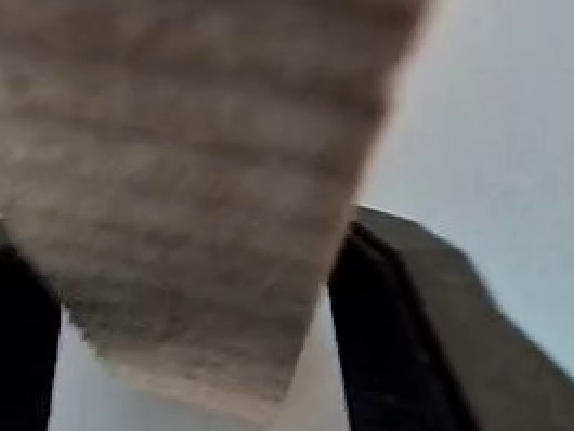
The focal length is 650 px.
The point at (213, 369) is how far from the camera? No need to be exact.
approximately 9 cm
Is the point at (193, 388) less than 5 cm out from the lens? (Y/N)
N
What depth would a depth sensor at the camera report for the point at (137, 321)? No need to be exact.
approximately 8 cm
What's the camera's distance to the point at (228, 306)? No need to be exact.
approximately 7 cm
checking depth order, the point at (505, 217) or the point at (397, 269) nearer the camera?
the point at (397, 269)
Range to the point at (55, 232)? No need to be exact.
approximately 6 cm
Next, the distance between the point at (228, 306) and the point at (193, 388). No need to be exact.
approximately 3 cm
